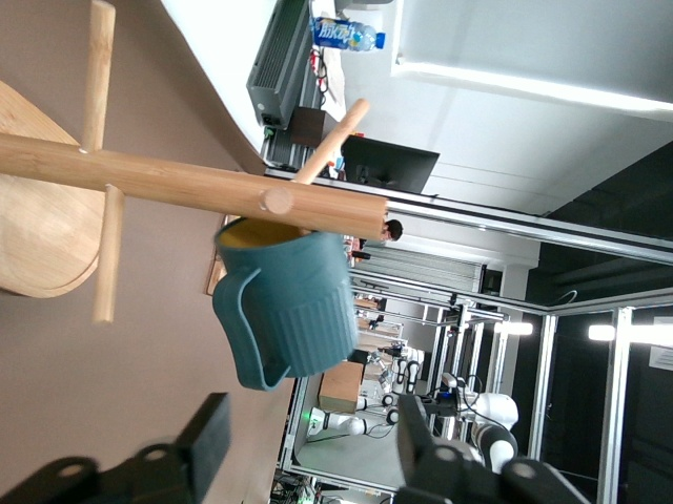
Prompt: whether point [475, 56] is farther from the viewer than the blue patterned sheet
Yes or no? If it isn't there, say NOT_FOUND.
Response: NOT_FOUND

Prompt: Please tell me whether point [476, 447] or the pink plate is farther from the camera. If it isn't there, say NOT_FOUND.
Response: NOT_FOUND

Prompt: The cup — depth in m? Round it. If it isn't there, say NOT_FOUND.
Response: Approximately 0.22 meters.

